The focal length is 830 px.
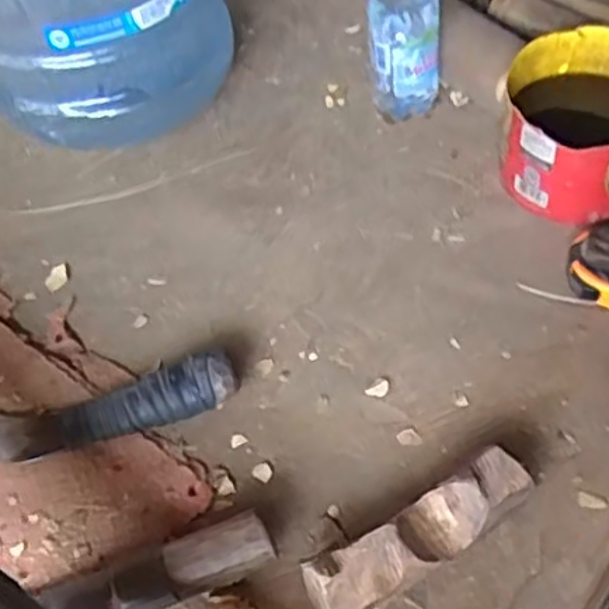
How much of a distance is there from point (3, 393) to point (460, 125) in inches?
19.02

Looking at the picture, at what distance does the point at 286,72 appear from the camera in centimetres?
90.0

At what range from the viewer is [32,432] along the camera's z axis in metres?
0.638

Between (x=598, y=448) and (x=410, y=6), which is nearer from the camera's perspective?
(x=598, y=448)

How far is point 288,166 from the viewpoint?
80.0 centimetres

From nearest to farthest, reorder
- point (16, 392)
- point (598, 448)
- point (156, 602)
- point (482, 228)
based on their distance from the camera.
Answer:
1. point (156, 602)
2. point (598, 448)
3. point (16, 392)
4. point (482, 228)

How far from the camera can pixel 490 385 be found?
2.107 feet

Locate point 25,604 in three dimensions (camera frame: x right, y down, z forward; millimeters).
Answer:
(-156, 168, 458)

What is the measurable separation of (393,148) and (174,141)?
21.6 cm

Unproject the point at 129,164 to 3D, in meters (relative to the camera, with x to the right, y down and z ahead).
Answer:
(-0.170, -0.135, 0.819)

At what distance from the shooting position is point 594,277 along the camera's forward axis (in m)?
0.658

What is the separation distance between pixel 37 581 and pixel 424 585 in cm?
26.9

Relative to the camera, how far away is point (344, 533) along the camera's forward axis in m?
0.575

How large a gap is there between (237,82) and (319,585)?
55.6 cm

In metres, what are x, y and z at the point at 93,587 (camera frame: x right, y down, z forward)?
(-0.142, 0.191, 0.550)

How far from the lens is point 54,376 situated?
26.43 inches

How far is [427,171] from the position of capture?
0.782 meters

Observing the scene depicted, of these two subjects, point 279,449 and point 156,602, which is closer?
point 156,602

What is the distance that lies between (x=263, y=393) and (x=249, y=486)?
0.080 m

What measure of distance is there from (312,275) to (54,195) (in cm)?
27.7

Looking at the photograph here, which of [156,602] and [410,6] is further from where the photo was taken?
[410,6]

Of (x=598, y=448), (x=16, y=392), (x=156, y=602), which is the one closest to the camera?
(x=156, y=602)

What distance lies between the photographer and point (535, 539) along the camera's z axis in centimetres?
56.6
